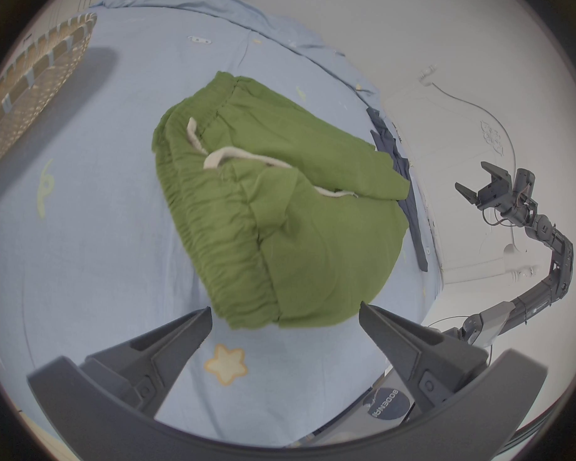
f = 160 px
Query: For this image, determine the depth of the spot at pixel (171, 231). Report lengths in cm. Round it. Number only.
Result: 11
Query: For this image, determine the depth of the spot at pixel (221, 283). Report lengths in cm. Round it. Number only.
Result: 7
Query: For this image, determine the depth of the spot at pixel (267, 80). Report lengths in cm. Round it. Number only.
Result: 23
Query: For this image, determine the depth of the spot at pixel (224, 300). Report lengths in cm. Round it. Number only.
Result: 7
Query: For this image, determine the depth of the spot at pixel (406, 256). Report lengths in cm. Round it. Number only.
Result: 38
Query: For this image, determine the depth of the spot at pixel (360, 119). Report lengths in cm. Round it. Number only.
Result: 46
